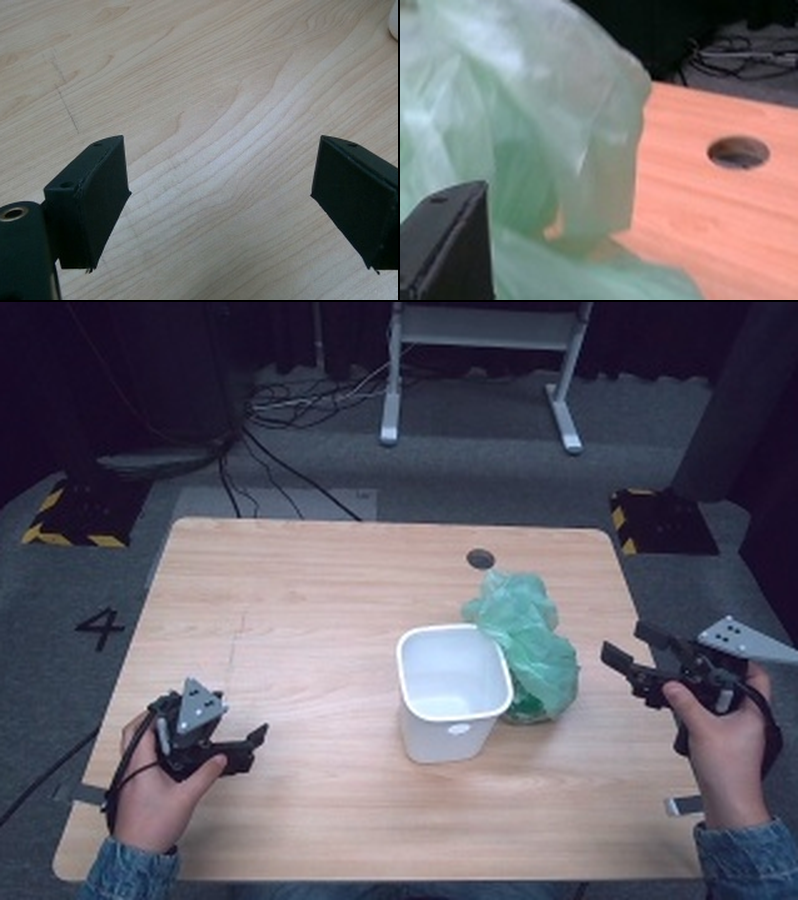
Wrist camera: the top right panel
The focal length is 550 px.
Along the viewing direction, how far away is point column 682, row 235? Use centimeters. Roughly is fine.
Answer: about 37 cm
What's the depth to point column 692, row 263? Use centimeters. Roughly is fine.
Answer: about 35 cm
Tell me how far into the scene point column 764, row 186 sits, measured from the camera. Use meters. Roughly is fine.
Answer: about 0.41 m
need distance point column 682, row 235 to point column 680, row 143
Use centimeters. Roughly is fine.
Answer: about 12 cm
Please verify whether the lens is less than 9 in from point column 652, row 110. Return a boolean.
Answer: false
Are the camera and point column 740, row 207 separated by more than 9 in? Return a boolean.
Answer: true
